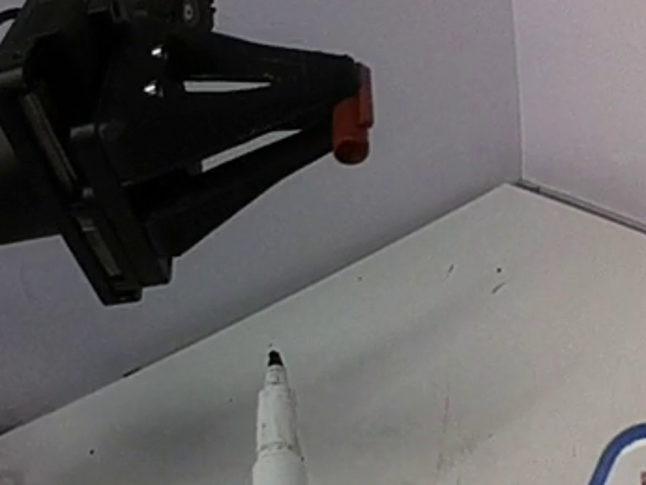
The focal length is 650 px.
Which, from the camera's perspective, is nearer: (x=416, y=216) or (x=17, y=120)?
(x=17, y=120)

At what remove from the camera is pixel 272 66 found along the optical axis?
20.0 centimetres

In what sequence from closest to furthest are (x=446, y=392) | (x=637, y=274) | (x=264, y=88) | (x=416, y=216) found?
(x=264, y=88) < (x=446, y=392) < (x=637, y=274) < (x=416, y=216)

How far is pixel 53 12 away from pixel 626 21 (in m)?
0.653

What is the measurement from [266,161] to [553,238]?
1.879 feet

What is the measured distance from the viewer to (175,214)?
196 mm

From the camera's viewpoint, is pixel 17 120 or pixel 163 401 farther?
pixel 163 401

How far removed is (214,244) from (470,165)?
36.2 centimetres

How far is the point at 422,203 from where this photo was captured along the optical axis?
2.581 feet

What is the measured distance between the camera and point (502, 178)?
0.861m

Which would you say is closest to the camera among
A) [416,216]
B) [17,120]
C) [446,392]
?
[17,120]

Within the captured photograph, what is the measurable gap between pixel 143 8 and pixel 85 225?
3.03 inches

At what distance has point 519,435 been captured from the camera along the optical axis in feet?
1.512

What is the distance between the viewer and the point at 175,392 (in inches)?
22.27

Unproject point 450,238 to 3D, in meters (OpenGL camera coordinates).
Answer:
(0.147, 0.004, -0.736)

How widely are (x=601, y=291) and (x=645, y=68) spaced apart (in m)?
0.258

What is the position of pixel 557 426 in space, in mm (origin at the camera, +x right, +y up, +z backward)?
(180, -140, -460)

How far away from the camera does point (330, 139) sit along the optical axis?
0.663ft

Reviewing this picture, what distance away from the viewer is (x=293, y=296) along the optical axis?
2.230 feet

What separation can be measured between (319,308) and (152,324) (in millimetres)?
169

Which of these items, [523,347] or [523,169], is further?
[523,169]

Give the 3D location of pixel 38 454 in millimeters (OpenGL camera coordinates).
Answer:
(-248, -188, -510)

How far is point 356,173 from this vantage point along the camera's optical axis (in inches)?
28.08
